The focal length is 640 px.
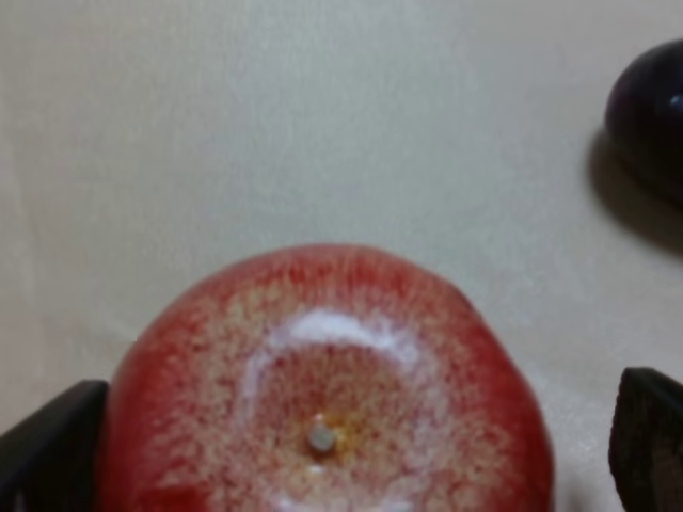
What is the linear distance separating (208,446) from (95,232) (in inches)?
4.23

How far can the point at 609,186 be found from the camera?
0.18m

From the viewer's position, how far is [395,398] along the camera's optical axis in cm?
8.5

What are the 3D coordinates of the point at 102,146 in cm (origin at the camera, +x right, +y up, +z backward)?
(-6.7, 3.2, -18.3)

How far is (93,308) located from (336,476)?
0.10 m

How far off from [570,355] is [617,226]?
40mm

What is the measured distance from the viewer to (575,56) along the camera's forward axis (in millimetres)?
198

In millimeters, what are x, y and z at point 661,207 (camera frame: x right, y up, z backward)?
(88, 14, -177)

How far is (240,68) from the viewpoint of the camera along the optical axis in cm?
19.5

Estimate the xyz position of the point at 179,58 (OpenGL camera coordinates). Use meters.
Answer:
(-0.048, 0.061, -0.197)

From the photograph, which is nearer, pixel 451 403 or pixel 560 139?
pixel 451 403

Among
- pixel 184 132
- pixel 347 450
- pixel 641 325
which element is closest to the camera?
pixel 347 450

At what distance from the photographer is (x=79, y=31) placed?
20.0cm

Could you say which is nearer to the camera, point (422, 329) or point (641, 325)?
point (422, 329)

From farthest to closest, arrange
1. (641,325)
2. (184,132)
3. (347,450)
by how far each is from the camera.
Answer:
1. (184,132)
2. (641,325)
3. (347,450)

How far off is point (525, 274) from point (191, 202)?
0.09 m

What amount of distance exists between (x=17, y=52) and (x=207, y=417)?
0.532ft

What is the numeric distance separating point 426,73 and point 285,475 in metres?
0.15

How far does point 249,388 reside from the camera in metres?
0.08

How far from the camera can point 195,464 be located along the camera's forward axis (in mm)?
81

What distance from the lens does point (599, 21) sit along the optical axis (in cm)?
20.4

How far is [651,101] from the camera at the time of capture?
155 mm

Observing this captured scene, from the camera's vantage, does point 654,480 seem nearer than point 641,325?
Yes
